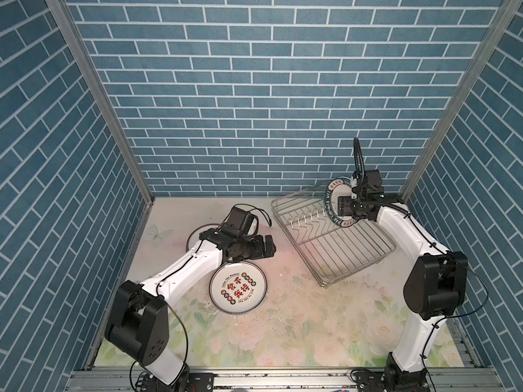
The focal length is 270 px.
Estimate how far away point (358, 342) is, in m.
0.836
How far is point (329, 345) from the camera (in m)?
0.832
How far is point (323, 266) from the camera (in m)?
0.998
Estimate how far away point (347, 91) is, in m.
0.897
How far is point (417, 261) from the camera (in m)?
0.517
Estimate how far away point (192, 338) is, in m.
0.841
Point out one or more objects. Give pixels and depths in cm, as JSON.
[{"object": "metal wire dish rack", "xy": [331, 250], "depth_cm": 103.2}]
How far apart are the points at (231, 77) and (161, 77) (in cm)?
22.5
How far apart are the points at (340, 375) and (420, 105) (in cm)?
93.7
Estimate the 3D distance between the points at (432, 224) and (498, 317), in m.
0.408
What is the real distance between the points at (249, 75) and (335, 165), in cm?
49.7
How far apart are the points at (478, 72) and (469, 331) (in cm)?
83.3
